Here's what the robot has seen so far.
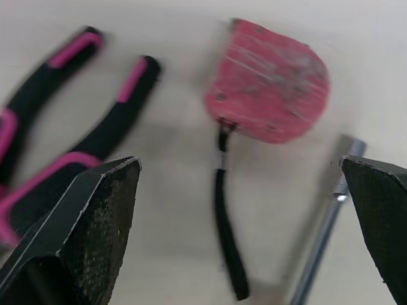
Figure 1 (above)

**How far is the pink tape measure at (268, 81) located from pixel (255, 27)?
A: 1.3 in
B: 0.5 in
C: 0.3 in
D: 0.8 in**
A

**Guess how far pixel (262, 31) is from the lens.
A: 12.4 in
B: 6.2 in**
B

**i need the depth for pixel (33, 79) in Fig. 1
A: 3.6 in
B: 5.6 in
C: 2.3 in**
B

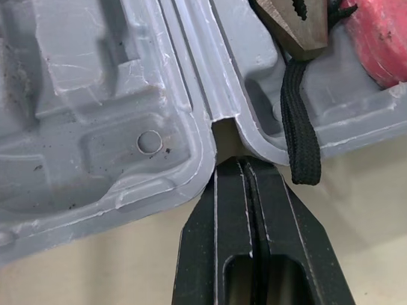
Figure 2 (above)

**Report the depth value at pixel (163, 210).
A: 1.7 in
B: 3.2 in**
B

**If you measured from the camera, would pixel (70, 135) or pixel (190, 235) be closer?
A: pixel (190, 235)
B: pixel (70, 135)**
A

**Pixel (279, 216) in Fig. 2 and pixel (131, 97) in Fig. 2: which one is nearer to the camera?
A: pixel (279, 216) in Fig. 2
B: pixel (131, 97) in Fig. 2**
A

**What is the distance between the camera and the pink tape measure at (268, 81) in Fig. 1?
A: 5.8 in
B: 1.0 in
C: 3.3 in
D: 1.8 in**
A

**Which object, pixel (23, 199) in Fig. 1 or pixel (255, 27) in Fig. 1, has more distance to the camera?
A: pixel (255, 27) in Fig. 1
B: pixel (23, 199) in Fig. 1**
A

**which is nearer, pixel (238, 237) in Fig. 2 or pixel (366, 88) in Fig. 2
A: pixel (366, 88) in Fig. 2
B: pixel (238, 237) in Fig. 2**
B

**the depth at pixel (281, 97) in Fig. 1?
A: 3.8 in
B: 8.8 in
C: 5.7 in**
C

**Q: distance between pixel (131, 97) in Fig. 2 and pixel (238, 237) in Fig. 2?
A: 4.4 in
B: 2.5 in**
B

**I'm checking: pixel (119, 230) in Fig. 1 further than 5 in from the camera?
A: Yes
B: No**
B

